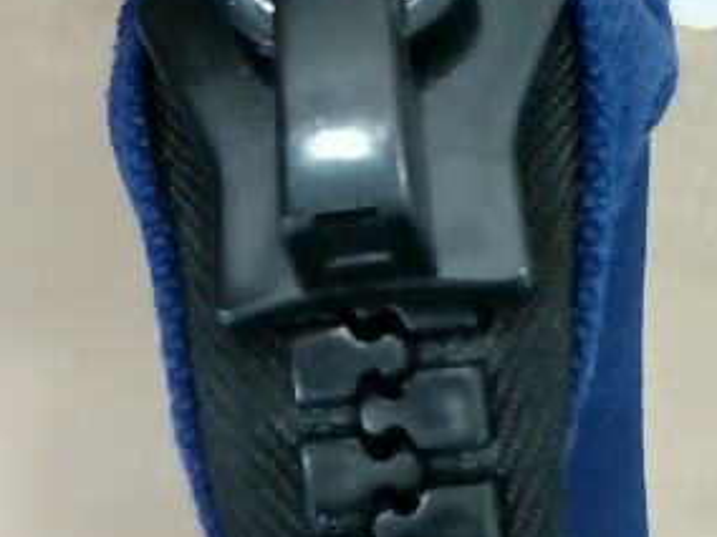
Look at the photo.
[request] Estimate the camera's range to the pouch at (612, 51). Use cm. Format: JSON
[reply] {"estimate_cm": 7.9}
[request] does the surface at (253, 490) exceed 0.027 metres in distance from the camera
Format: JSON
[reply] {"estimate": true}
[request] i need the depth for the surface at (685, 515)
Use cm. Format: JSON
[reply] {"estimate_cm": 38.3}
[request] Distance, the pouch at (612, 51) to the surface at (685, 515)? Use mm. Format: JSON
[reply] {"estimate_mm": 353}
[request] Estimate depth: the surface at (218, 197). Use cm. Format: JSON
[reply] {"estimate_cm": 6.4}
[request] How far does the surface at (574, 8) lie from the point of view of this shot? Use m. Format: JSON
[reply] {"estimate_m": 0.072}
